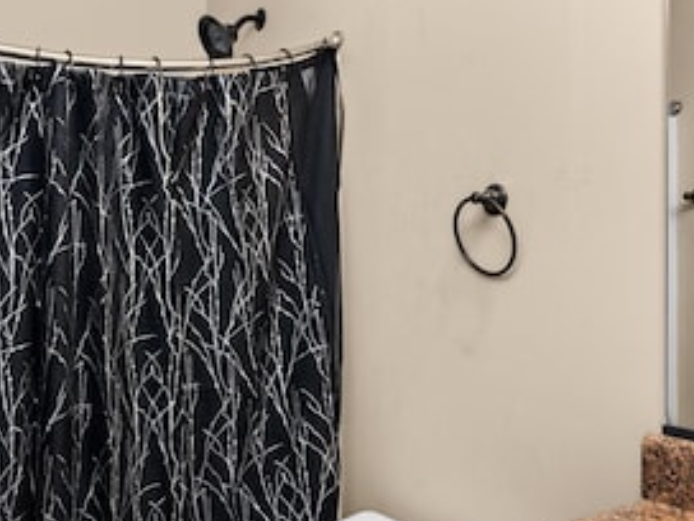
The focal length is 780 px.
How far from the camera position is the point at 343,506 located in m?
2.05

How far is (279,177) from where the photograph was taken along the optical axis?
1.93m

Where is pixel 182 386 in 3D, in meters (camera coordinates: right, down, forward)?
(-0.39, 0.30, 1.81)

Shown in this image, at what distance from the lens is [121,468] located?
172 cm

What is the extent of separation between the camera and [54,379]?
1619mm

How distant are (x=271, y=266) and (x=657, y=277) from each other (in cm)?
91

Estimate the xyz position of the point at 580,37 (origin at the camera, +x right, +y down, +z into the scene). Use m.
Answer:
(0.42, -0.41, 1.45)

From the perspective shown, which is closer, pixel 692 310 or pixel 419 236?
pixel 692 310

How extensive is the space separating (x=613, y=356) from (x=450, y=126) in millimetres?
597

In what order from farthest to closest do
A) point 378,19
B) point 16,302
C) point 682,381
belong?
point 378,19
point 16,302
point 682,381

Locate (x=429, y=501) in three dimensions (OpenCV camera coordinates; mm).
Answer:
(178, 539, 1779)

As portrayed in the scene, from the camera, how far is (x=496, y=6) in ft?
5.27

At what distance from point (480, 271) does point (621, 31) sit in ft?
1.73

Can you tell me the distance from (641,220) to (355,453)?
3.19 ft

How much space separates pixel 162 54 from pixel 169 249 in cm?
107

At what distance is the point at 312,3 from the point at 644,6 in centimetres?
100

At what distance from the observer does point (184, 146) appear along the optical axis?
1823 millimetres

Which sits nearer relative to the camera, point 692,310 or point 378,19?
point 692,310

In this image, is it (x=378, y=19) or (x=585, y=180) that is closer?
(x=585, y=180)

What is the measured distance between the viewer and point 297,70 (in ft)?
6.53

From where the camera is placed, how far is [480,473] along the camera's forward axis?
1.65m

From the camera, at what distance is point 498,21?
1.60m

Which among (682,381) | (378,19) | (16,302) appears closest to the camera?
(682,381)
